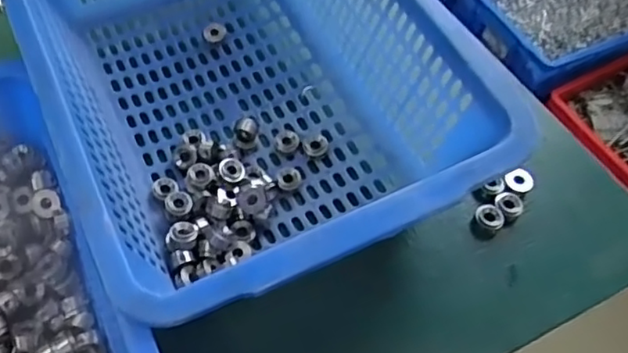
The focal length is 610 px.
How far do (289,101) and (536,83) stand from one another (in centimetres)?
107.6

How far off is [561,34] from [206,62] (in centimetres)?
122.9

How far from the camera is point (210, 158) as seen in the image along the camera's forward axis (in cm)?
47.0

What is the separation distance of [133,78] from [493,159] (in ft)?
0.999

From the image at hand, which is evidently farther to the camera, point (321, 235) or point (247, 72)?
point (247, 72)

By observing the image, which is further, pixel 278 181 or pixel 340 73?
pixel 340 73

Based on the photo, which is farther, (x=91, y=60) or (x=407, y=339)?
(x=91, y=60)

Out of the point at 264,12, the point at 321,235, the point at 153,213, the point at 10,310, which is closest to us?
the point at 321,235

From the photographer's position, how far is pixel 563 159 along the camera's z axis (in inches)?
20.12

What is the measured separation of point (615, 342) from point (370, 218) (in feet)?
4.352

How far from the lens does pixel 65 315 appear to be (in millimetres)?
384

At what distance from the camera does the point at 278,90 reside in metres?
0.527

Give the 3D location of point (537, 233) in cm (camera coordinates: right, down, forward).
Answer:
(16.1, 4.0, 48.7)

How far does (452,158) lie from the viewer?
447 mm

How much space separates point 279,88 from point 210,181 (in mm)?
115

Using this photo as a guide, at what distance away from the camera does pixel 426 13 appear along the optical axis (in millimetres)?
421

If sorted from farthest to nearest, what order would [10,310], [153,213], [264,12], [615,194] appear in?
[264,12]
[615,194]
[153,213]
[10,310]

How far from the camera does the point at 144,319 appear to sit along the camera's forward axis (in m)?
0.314

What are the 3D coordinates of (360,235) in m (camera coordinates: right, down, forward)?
(0.024, 0.032, 0.345)

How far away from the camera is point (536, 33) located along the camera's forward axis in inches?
57.52

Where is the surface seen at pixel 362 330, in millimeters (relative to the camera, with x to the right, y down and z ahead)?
(32, 108, 452)

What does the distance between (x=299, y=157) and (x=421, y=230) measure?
0.350ft

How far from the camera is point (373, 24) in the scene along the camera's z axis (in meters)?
0.477
